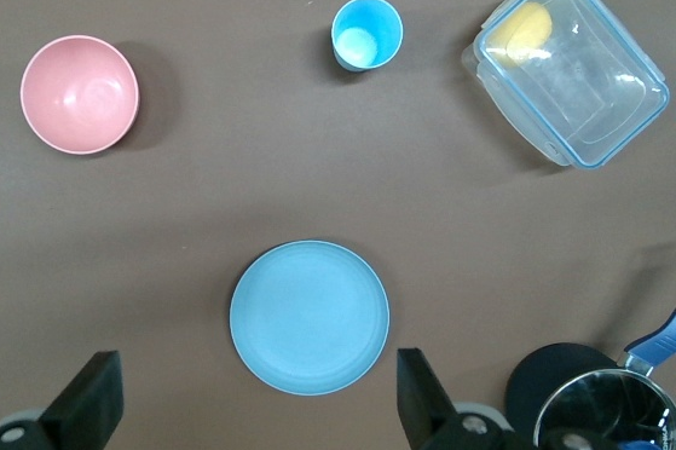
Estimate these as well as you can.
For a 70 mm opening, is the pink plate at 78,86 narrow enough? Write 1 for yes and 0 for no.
0

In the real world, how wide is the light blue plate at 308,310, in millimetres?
201

